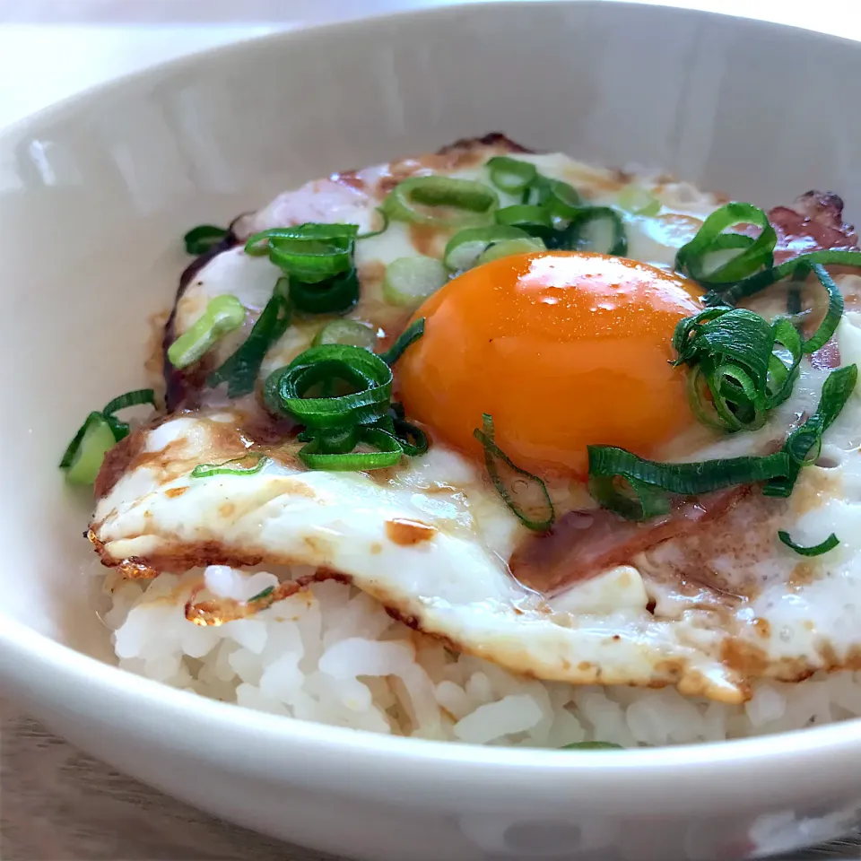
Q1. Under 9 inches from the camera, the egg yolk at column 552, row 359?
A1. yep

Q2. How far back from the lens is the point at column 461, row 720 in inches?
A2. around 6.5 inches

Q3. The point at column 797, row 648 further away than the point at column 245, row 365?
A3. nope

